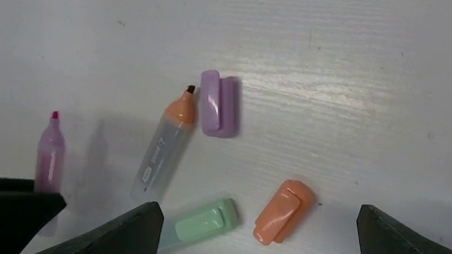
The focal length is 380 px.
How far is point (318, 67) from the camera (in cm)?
24.2
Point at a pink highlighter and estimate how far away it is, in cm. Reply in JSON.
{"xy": [51, 146], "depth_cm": 30.6}
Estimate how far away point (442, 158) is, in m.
0.219
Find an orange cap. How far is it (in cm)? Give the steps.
Pixel: (284, 213)
Opposite edges: (262, 242), (304, 185)
Span in the image = sqrt((304 - 262)**2 + (242 - 185)**2) = 71 px
Actual span ~ 4.7 cm
Distance from the camera = focal length * actual span / span in the image = 380 * 4.7 / 71 = 25.2 cm
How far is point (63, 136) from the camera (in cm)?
33.3
